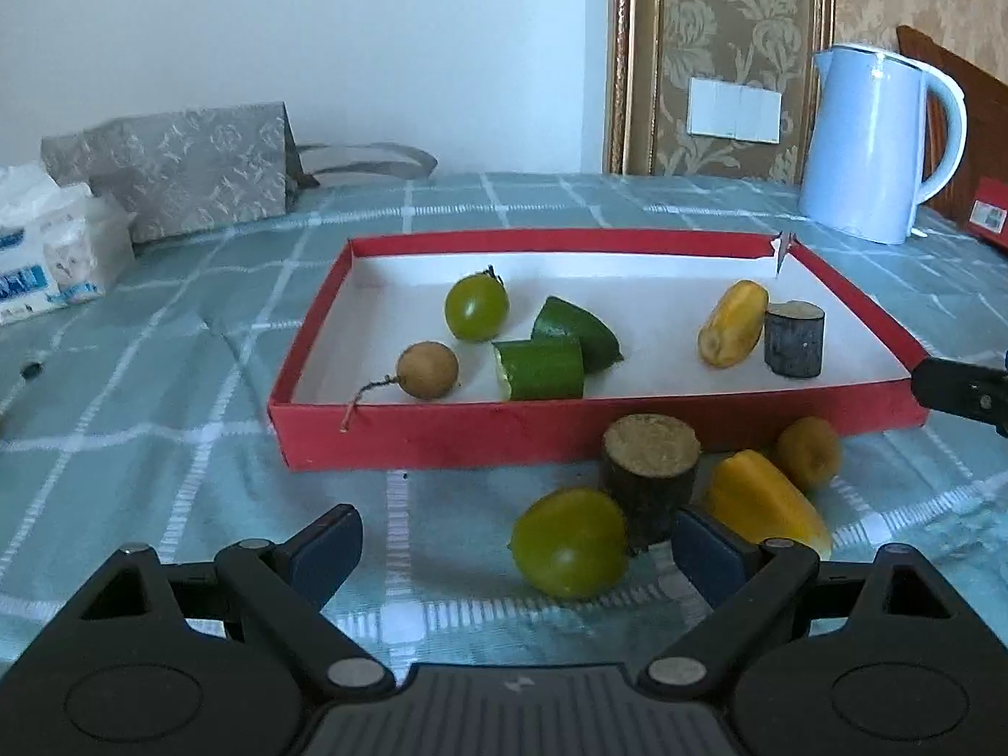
Input: Give your best guess for how wide the green fruit near (569, 545) is. Tell me briefly.
Output: Best guess: 0.034 m.
Input: Which would the camera see as farther away: the grey patterned bag near (200, 169) or the tray? Tell me briefly.
Output: It's the grey patterned bag.
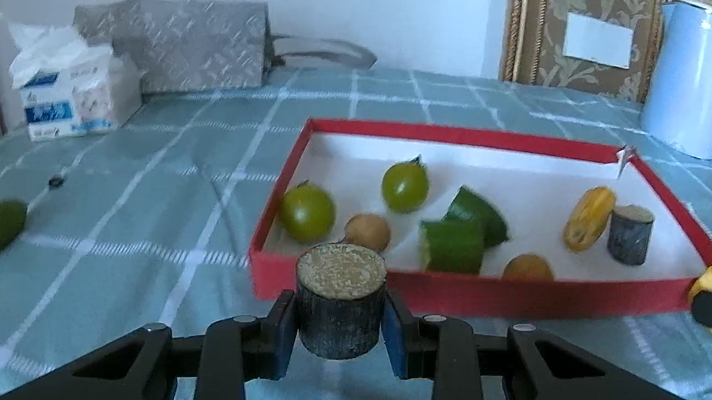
Input: Give your best guess for how wide the dark cylinder near (341, 278) is. Tell me briefly.
Output: Best guess: 0.030 m.
Input: Which would the camera see as farther away: the dark cylinder near (341, 278) or the grey patterned bag? Tell me briefly.
Output: It's the grey patterned bag.
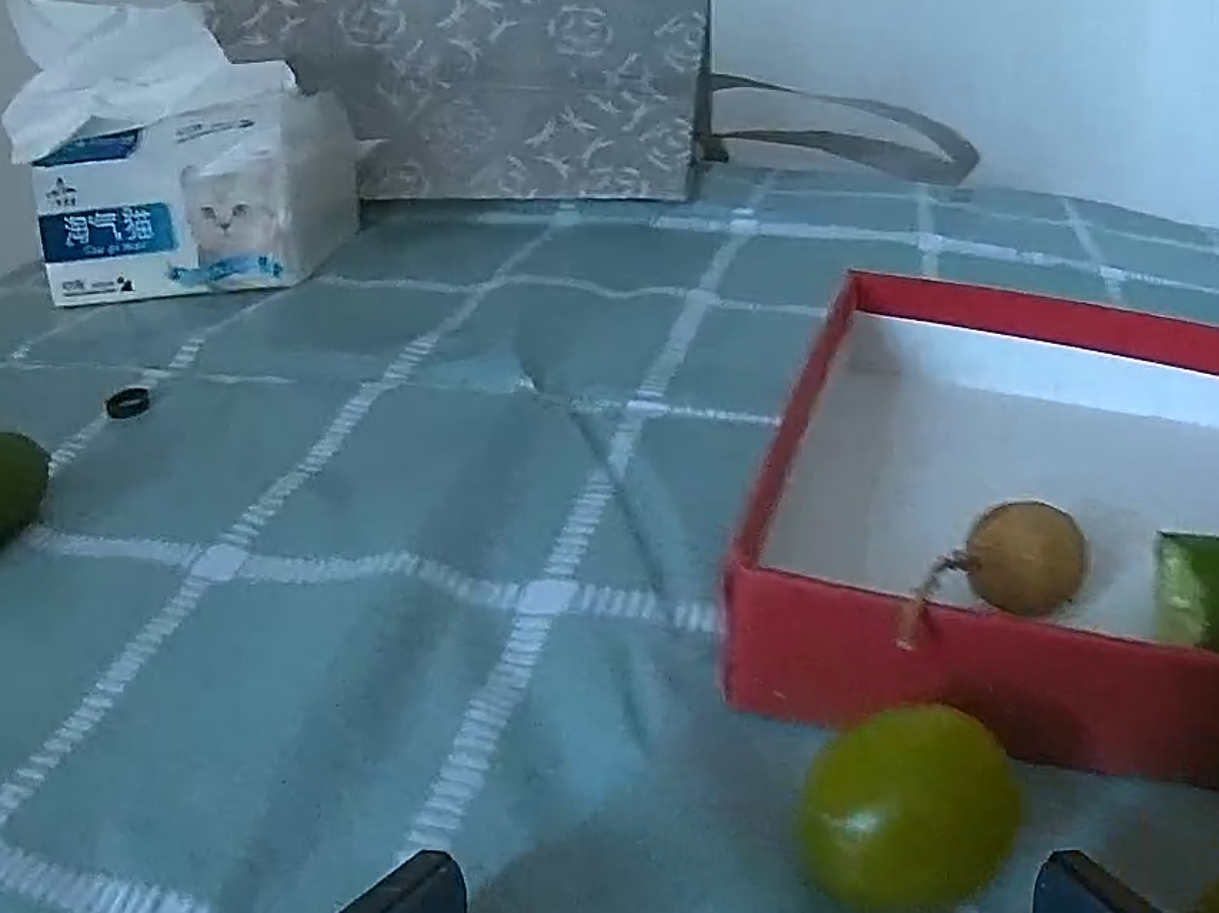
Input: Give your best guess for how wide the round green fruit near (908, 805) is. Tell me briefly.
Output: Best guess: 0.035 m.
Input: Which would the camera see as farther away: the tissue box near (227, 199) or the round green fruit near (908, 805)? Tell me briefly.
Output: It's the tissue box.
